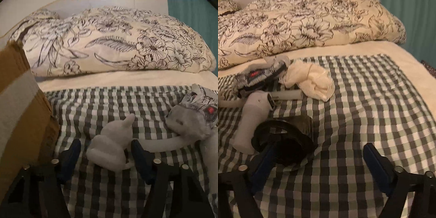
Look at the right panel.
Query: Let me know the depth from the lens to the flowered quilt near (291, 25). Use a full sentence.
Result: In camera coordinates, the flowered quilt near (291, 25) has a depth of 0.318 m.
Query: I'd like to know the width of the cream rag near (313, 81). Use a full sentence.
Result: To fit around the cream rag near (313, 81), the fingers should spread 0.051 m.
